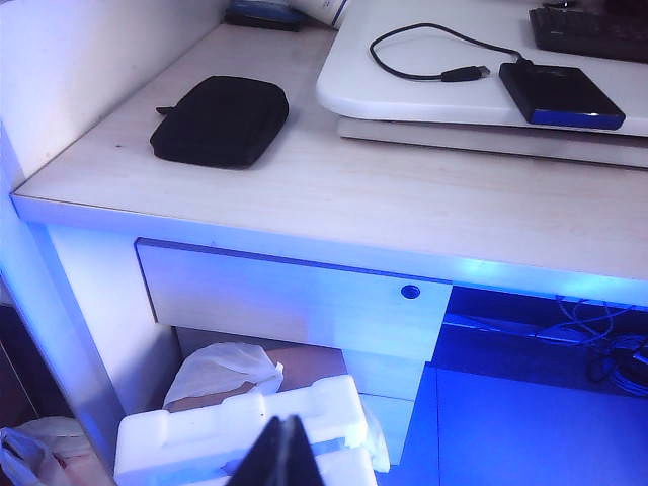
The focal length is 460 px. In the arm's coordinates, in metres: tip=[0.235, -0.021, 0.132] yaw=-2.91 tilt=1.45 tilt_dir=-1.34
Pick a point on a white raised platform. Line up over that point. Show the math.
White raised platform: pixel (425, 97)
Going straight down, the gripper lands: below the picture
Gap right in the picture ≈ 0.092 m
Gap up in the picture ≈ 0.373 m
Picture right, in the arm's axes = (cos(yaw), sin(yaw)) = (cos(-2.91), sin(-2.91)) = (-0.973, -0.230)
Picture up, in the arm's axes = (-sin(yaw), cos(yaw)) = (0.230, -0.973)
Move = gap right × picture right + gap up × picture up = 0.092 × (-0.973, -0.230) + 0.373 × (0.230, -0.973) = (-0.004, -0.384) m
New position = tip + move = (0.235, -0.021) + (-0.004, -0.384) = (0.231, -0.405) m
Length of the move = √((-0.004)² + (-0.384)²) = 0.384 m
Lined up before the move (within 0.02 m)? 0.384 ≥ 0.02, so no
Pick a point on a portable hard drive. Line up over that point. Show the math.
Portable hard drive: pixel (560, 95)
Going straight down, the gripper lands: below the picture
Gap right in the picture ≈ 0.208 m
Gap up in the picture ≈ 0.359 m
Picture right, in the arm's axes = (cos(yaw), sin(yaw)) = (cos(-2.91), sin(-2.91)) = (-0.973, -0.230)
Picture up, in the arm's axes = (-sin(yaw), cos(yaw)) = (0.230, -0.973)
Move = gap right × picture right + gap up × picture up = 0.208 × (-0.973, -0.230) + 0.359 × (0.230, -0.973) = (-0.120, -0.397) m
New position = tip + move = (0.235, -0.021) + (-0.120, -0.397) = (0.115, -0.418) m
Length of the move = √((-0.120)² + (-0.397)²) = 0.415 m
Lined up before the move (within 0.02 m)? 0.415 ≥ 0.02, so no
